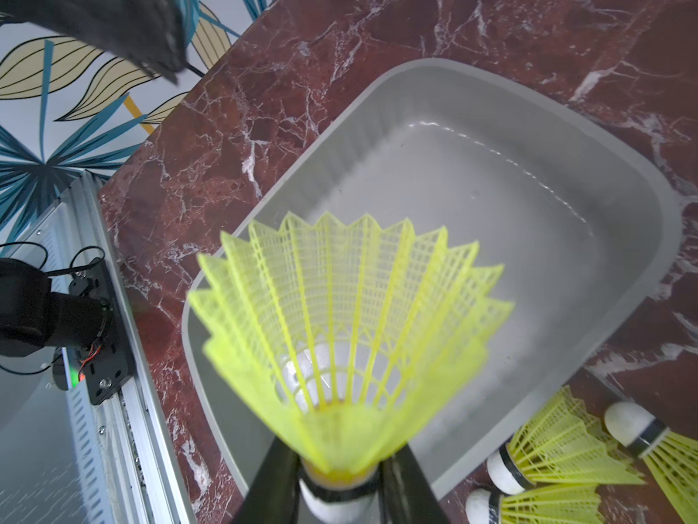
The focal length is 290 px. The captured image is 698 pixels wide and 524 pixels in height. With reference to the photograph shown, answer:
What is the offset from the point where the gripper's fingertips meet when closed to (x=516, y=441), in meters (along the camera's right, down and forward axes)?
(0.118, 0.065, 0.112)

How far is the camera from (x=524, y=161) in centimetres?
26.6

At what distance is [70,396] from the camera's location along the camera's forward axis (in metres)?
0.388

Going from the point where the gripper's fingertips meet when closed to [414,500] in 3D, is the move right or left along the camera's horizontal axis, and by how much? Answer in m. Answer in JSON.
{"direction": "right", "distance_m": 0.017}

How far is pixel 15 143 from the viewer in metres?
0.455

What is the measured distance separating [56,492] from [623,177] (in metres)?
0.645

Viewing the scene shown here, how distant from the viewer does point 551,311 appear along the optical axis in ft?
0.767

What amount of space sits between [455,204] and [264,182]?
23.8cm

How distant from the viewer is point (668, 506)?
7.69 inches

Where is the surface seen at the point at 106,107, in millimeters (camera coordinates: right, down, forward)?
(-427, -254, 495)

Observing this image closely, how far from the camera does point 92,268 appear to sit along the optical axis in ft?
1.414

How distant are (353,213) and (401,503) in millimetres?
276

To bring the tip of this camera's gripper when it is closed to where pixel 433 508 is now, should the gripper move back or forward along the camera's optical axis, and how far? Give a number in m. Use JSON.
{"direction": "back", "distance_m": 0.034}

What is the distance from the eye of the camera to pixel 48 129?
467mm

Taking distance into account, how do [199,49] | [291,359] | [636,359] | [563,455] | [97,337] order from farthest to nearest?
[199,49] → [97,337] → [636,359] → [563,455] → [291,359]

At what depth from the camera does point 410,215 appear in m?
0.299

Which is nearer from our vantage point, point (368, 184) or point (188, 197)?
point (368, 184)

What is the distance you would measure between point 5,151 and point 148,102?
0.756 ft

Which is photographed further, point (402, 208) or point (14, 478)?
point (14, 478)

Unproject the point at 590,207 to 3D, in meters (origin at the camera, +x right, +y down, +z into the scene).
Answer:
(0.183, -0.039, 0.231)

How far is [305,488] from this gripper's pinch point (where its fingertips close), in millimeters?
27

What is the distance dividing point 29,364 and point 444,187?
64.1cm

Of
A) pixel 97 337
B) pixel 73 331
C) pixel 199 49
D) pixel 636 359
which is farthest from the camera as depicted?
pixel 199 49

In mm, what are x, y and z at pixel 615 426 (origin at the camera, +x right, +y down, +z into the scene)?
(171, 99, 198)

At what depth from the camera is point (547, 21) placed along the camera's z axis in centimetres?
30.9

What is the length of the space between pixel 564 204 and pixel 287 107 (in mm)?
341
